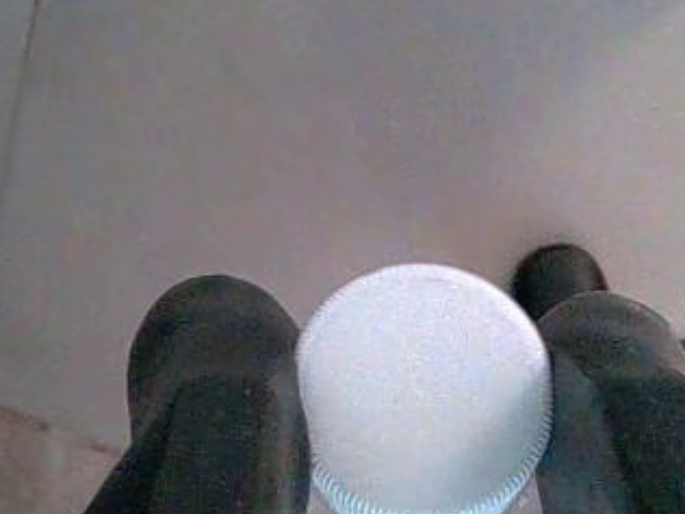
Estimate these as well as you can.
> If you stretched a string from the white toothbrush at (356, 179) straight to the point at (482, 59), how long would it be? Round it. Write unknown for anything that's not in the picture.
unknown
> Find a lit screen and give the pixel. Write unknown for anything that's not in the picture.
unknown
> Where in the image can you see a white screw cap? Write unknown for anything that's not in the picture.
(428, 397)
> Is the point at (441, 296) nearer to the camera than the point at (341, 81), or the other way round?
the point at (441, 296)
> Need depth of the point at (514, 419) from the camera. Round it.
9 centimetres
